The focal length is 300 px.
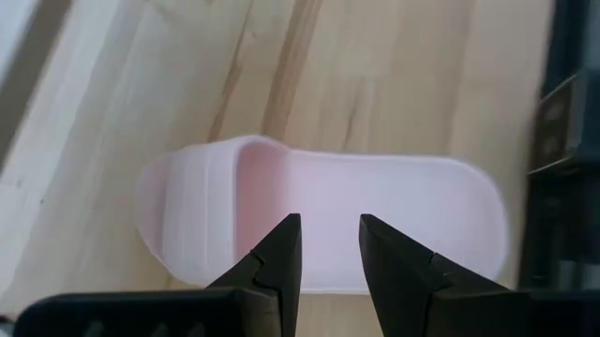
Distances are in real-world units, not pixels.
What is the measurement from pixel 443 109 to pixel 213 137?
0.184 meters

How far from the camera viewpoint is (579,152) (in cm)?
13.4

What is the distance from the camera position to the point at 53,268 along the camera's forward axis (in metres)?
0.288

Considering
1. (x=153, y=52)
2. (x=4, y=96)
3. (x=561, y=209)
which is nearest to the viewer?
(x=561, y=209)

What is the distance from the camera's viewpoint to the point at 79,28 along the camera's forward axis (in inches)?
14.82

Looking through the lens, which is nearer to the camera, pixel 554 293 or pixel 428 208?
pixel 554 293

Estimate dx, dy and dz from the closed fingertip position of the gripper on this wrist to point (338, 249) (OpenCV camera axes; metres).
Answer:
(0.011, 0.027, 0.068)

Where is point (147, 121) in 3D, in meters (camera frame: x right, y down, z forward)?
(-0.152, -0.049, 0.296)

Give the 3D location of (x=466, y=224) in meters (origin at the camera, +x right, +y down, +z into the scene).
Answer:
(0.084, 0.027, 0.155)

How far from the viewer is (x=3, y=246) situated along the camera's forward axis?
0.319 meters

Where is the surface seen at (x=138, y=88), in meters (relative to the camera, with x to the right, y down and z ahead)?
(-0.170, -0.086, 0.312)

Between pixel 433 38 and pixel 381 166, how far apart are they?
0.113m

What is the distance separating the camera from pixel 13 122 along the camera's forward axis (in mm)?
372

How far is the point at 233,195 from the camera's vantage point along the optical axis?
17.4 cm

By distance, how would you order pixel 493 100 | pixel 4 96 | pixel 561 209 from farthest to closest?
pixel 4 96 → pixel 493 100 → pixel 561 209

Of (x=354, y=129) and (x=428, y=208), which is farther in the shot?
(x=354, y=129)

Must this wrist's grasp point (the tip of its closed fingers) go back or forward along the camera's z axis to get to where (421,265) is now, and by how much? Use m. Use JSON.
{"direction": "back", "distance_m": 0.042}

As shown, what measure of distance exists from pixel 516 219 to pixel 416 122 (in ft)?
0.277

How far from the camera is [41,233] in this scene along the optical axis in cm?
30.6

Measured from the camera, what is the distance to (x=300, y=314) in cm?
20.2

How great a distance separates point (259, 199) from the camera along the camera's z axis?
0.614ft

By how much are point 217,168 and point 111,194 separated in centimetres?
17.5

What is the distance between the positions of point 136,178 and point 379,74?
23.4cm

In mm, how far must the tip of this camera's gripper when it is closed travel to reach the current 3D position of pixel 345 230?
72

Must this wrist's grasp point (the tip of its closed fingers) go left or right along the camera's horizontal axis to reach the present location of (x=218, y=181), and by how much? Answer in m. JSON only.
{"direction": "left", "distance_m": 0.059}

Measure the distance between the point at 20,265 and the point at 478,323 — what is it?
41.1cm
